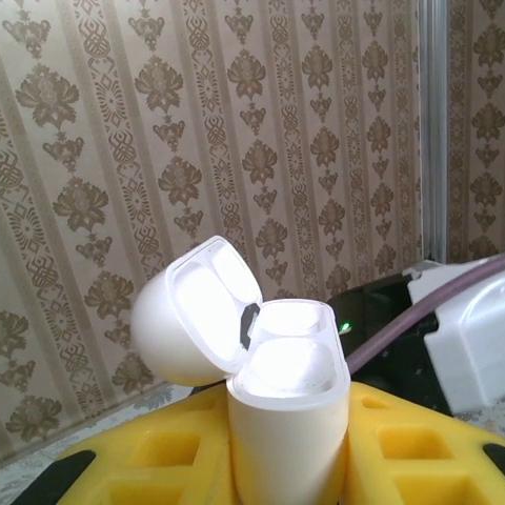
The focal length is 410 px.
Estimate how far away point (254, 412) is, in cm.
6.3
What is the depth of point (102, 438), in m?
0.07
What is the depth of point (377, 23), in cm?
75.7
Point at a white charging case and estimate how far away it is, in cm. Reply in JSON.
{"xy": [288, 422], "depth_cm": 6.1}
